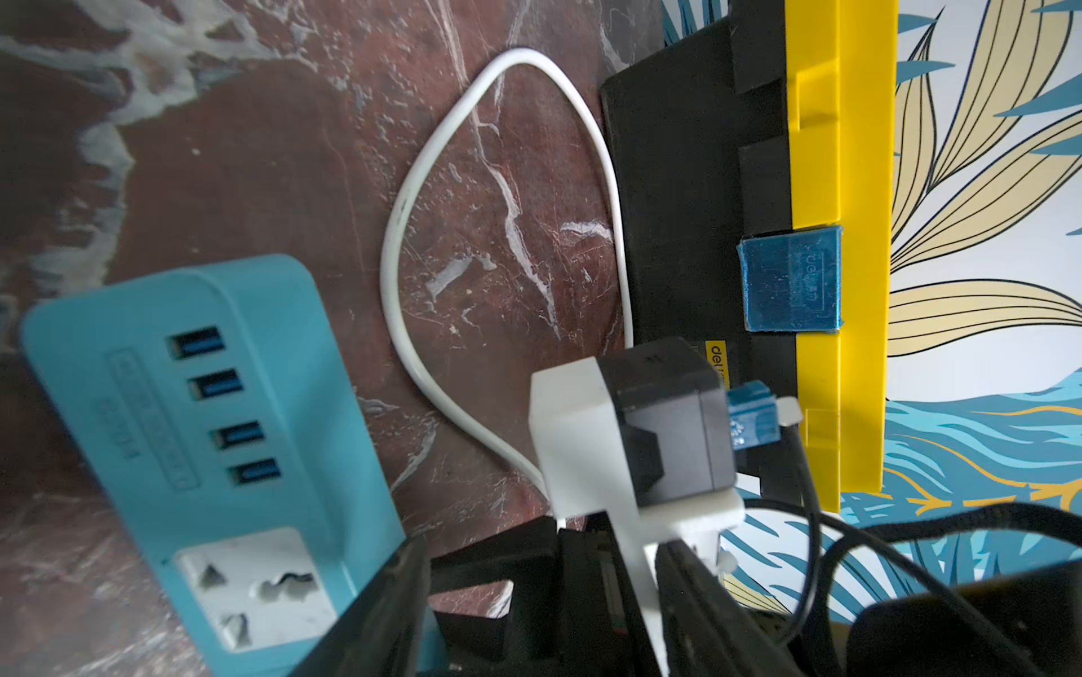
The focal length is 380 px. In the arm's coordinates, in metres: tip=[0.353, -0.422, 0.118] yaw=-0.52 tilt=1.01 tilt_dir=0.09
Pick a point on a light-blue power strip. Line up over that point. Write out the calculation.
Light-blue power strip: pixel (189, 368)
Where the gripper would land: (348, 474)
Gap right in the picture ~ -0.058 m
Gap up in the picture ~ 0.044 m
Picture right, in the arm's axes = (cos(yaw), sin(yaw)) = (cos(-0.52), sin(-0.52)) = (0.868, -0.497)
Picture up, in the arm's axes = (-sin(yaw), cos(yaw)) = (0.497, 0.868)
Move = gap right * picture right + gap up * picture up = -0.058 * (0.868, -0.497) + 0.044 * (0.497, 0.868) = (-0.028, 0.067) m
New position = tip + move = (0.353, -0.422) + (-0.028, 0.067) = (0.325, -0.355) m
Distance to move = sqrt((-0.028)**2 + 0.067**2) = 0.073 m
Lined up already (within 0.02 m)? 0.073 >= 0.02, so no
